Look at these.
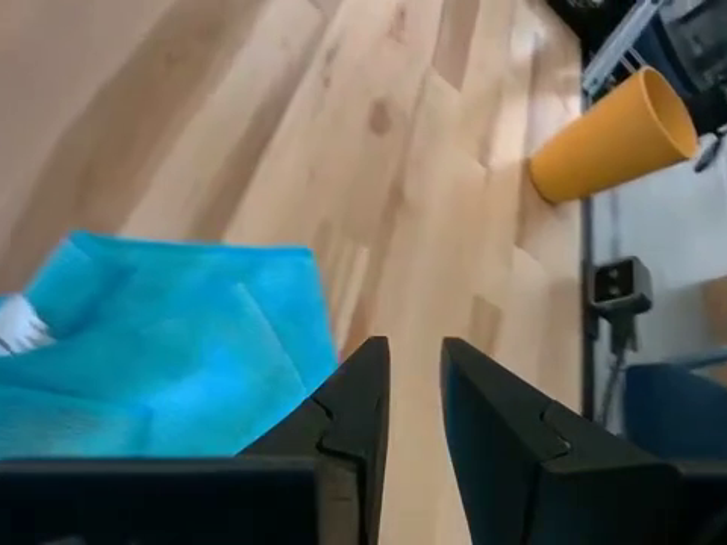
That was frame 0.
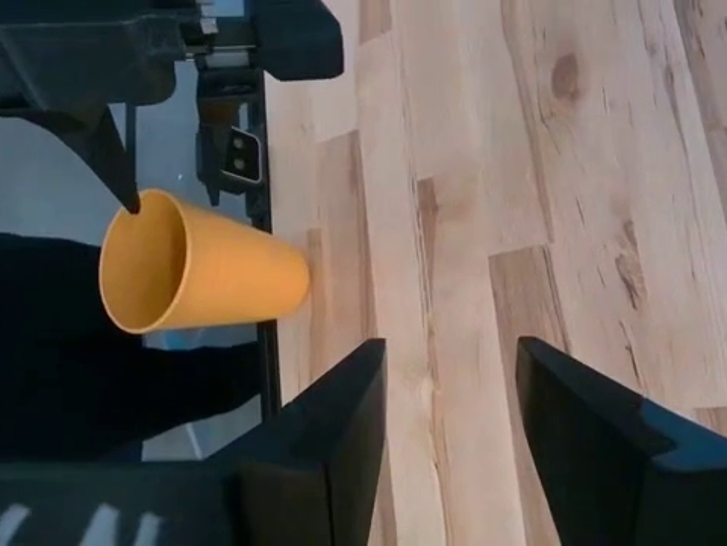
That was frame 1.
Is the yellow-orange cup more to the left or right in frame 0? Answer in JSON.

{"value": "right"}

